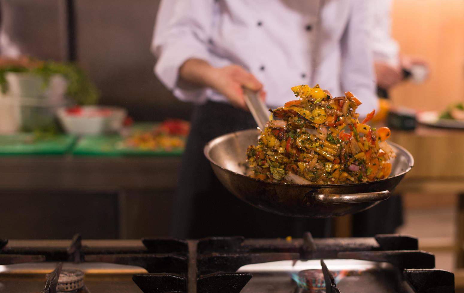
distance camera to the metal wok located at (298,194): 3.4 feet
width (the stir-fried vegetable located at (320,141)): 0.7 feet
object length the plastic container located at (92,120): 0.7 feet
